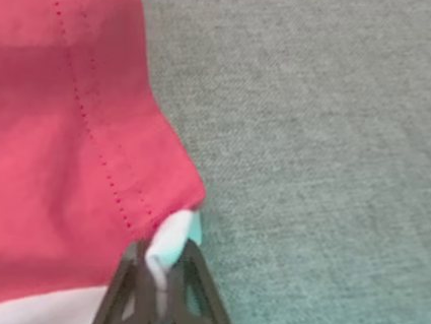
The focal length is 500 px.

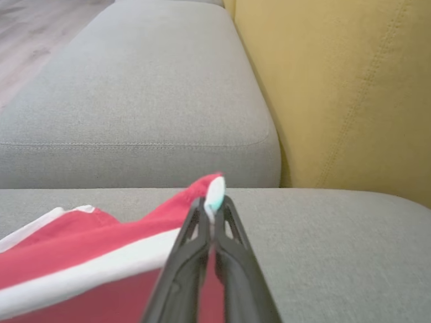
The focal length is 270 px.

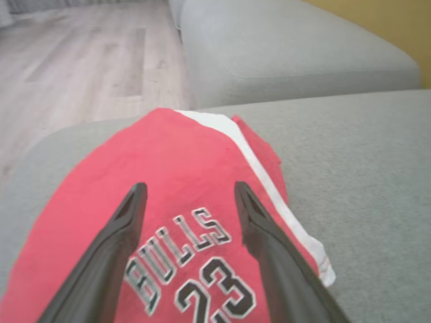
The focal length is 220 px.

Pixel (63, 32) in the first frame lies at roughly 10.8cm from the camera.
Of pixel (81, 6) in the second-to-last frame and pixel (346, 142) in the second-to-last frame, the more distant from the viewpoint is pixel (81, 6) in the second-to-last frame.
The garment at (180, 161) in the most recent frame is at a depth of 15.0cm.
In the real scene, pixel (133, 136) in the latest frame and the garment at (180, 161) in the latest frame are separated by 6.5cm, point to point.
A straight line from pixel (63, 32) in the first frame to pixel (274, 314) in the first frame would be 7.3cm long.
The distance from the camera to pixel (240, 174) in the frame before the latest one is 49.6cm.
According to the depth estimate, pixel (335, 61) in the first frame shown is 14.4cm from the camera.
